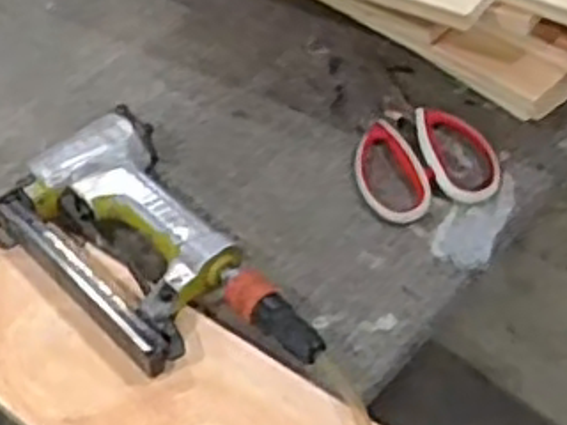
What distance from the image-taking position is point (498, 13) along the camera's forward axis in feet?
2.25

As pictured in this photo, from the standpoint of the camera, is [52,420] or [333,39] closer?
[52,420]

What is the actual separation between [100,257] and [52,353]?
79 millimetres

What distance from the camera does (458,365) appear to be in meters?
1.24

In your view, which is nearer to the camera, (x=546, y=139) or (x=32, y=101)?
(x=546, y=139)

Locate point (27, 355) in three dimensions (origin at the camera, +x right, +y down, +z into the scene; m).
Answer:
(-0.165, 0.091, 0.651)

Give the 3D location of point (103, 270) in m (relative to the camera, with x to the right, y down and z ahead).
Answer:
(-0.121, 0.038, 0.674)

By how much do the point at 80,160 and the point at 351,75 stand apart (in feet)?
0.75

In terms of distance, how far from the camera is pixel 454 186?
71.8 centimetres

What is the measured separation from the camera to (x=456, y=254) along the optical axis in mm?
681

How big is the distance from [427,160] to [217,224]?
6.37 inches

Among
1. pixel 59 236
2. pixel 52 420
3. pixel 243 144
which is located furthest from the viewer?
pixel 243 144

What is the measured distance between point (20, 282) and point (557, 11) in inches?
16.17

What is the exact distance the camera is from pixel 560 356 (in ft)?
4.01

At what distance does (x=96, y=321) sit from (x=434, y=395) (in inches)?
26.55

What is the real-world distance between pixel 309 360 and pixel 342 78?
0.27 meters

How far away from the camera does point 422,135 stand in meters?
0.74

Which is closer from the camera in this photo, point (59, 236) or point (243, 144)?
point (59, 236)

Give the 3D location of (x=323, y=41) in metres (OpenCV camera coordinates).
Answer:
(0.034, -0.145, 0.827)

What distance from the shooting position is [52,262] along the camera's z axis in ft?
2.20

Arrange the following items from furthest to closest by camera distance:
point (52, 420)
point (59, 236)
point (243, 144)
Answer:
point (243, 144)
point (59, 236)
point (52, 420)

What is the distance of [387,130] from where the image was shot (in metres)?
0.75

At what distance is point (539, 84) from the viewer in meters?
0.71
